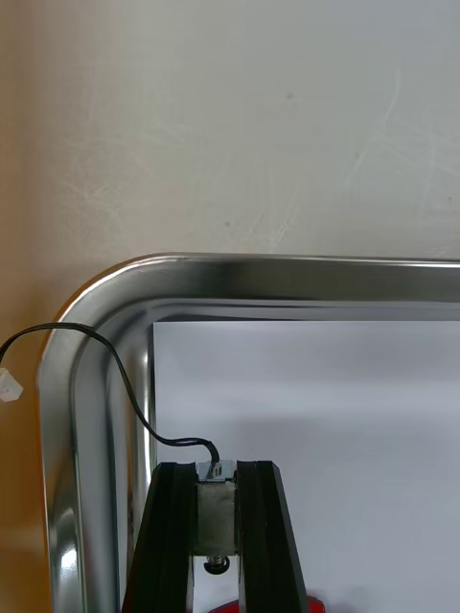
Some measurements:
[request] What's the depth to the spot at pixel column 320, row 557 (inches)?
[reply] Around 5.9 in.
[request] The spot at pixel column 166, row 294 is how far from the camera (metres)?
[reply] Around 0.099 m.
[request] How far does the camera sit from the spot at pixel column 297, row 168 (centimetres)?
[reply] Around 12.5 cm.
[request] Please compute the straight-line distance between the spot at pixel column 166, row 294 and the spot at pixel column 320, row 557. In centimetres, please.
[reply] Around 13.0 cm.
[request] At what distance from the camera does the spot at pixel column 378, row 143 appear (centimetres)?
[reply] Around 12.5 cm.
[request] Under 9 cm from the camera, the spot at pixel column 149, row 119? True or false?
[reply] False.
